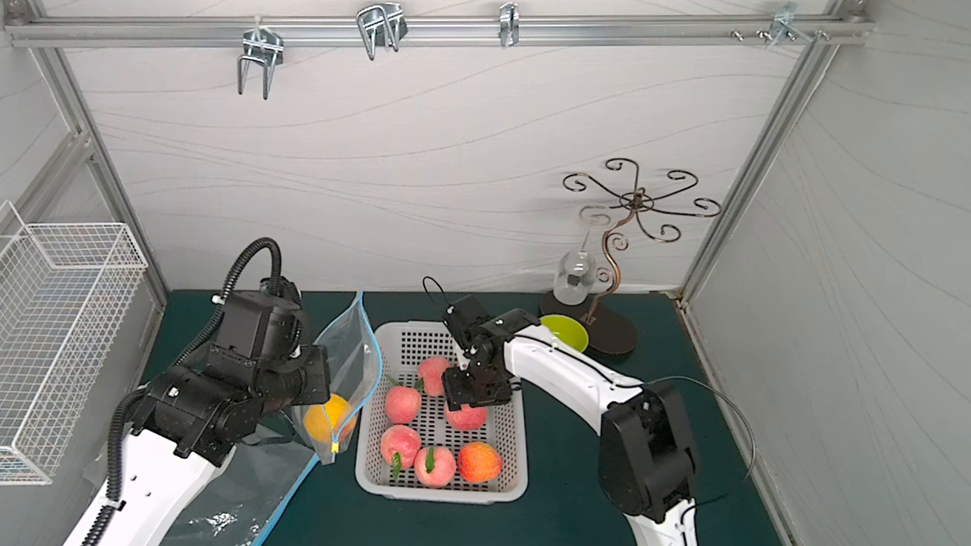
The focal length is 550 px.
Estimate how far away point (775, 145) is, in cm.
96.8
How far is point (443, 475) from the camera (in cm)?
89.5
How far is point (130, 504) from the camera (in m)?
0.422
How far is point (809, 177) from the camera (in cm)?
90.4
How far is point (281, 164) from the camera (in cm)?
102.3
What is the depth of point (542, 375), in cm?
67.4
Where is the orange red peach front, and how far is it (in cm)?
(479, 462), 90.3 cm
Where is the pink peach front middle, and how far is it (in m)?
(436, 466), 0.891 m
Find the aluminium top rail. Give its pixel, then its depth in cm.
(735, 31), 80.1 cm
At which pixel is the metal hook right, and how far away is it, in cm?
(783, 23), 78.0 cm
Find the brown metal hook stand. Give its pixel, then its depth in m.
(607, 327), 1.149 m
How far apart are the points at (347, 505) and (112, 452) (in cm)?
54.2
